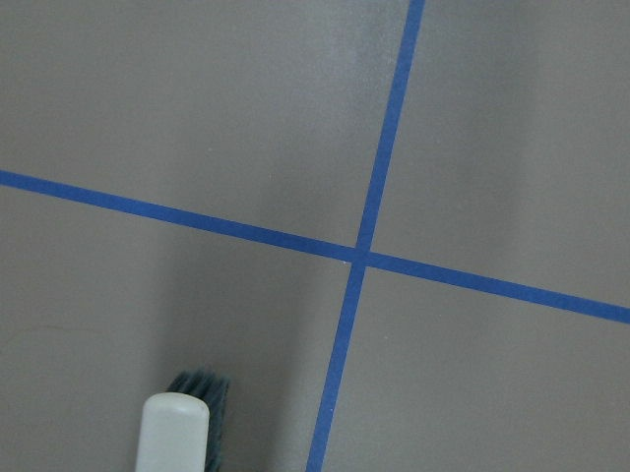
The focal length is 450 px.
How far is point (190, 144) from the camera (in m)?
0.312
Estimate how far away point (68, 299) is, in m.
0.312
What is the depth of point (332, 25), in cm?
31.0
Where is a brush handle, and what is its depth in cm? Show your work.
Pixel: (173, 430)
Opposite edges: (141, 430), (206, 436)
Apparent size = √((206 − 141)² + (436 − 430)²) = 65 px
True size ≈ 3.6 cm
Distance from the camera = focal length × true size ÷ apparent size = 450 × 3.6 ÷ 65 = 24.9 cm
